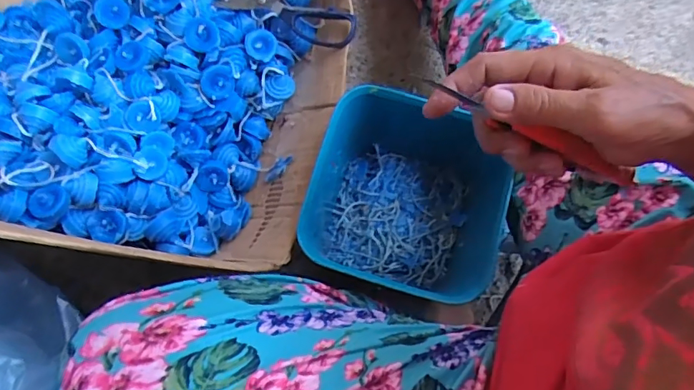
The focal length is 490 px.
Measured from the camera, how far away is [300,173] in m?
0.519

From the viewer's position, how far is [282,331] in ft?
1.072

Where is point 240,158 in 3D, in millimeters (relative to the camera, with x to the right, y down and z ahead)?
(-126, -44, 578)

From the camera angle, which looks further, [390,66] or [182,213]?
[390,66]

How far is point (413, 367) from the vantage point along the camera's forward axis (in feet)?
1.121

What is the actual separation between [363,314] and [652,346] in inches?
8.29

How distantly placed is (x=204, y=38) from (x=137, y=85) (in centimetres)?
8.9

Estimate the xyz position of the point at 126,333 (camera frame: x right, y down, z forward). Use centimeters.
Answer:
(-13.3, 8.3, 29.4)

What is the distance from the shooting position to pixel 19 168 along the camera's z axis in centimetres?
48.9

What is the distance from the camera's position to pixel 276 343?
0.318m

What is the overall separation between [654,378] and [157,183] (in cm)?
47.6

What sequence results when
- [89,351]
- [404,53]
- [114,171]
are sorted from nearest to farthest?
[89,351]
[114,171]
[404,53]

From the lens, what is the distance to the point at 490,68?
277mm

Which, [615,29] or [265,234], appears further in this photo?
[615,29]

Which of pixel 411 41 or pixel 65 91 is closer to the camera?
pixel 65 91

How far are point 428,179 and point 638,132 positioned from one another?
37.6cm

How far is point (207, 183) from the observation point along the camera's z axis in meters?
0.554

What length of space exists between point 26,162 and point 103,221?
0.099 meters

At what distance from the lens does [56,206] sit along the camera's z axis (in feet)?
1.578

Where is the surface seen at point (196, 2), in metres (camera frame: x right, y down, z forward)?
(-0.174, -0.223, 0.566)

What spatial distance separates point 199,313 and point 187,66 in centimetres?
32.1

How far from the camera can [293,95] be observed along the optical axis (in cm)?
57.9

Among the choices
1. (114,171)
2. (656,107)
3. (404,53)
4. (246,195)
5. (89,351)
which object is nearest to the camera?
(656,107)
